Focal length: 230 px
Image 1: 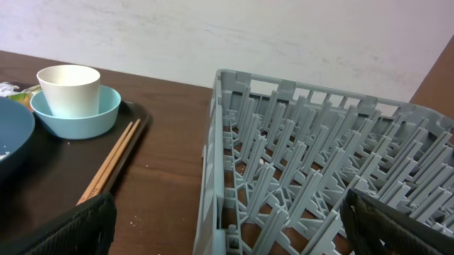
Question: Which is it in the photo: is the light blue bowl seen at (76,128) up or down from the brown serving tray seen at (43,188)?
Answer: up

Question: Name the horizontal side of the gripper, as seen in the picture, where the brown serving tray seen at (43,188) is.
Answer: left

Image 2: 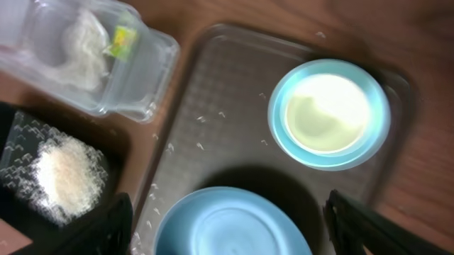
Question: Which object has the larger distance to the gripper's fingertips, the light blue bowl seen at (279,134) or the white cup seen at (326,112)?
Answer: white cup

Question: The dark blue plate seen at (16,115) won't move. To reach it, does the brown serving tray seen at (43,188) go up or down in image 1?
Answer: up

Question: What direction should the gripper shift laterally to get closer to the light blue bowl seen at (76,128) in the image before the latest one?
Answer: left

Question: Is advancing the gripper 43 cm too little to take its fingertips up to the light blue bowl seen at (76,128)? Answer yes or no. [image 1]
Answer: No

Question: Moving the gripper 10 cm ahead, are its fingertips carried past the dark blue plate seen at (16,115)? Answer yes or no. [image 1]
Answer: No

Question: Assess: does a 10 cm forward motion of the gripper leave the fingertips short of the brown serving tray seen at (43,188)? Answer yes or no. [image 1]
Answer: Yes

